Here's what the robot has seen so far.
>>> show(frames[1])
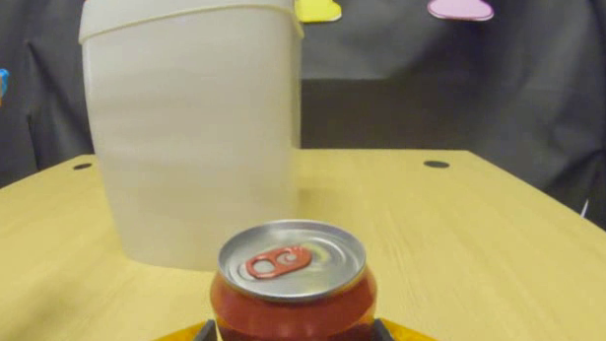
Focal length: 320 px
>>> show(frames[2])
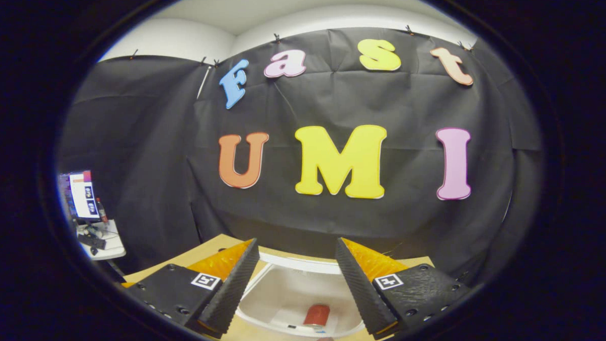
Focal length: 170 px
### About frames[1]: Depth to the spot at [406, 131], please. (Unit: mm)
Somewhere near 720 millimetres.

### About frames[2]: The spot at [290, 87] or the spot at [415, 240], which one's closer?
The spot at [415, 240] sits closer.

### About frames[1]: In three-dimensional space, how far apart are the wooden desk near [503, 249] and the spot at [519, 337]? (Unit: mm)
Just about 139 millimetres.

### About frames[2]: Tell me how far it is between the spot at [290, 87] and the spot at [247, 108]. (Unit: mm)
Roughly 261 millimetres.

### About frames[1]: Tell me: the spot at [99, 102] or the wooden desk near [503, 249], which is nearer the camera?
Going with the spot at [99, 102].

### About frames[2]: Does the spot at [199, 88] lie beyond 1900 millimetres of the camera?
Nope

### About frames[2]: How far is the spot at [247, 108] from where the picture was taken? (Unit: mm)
Approximately 753 millimetres.

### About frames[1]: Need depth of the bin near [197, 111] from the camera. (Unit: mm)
Roughly 226 millimetres from the viewpoint.

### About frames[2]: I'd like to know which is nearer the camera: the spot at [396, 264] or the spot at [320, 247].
the spot at [396, 264]

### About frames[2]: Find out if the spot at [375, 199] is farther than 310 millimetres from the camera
Yep

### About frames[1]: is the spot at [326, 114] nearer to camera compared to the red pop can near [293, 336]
Nope

